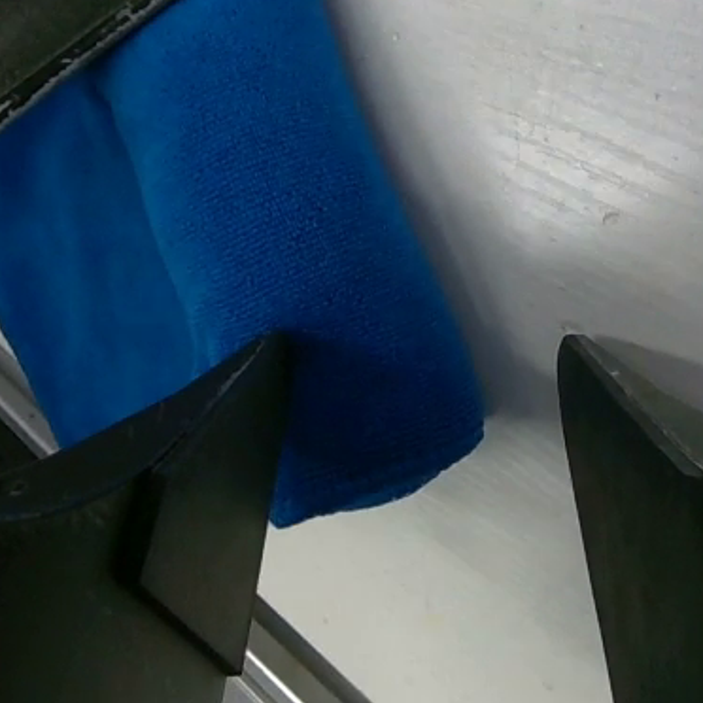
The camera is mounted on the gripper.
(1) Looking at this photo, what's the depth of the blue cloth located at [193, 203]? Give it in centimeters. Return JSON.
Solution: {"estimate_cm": 15.4}
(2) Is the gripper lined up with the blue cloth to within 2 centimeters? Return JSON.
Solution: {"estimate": false}
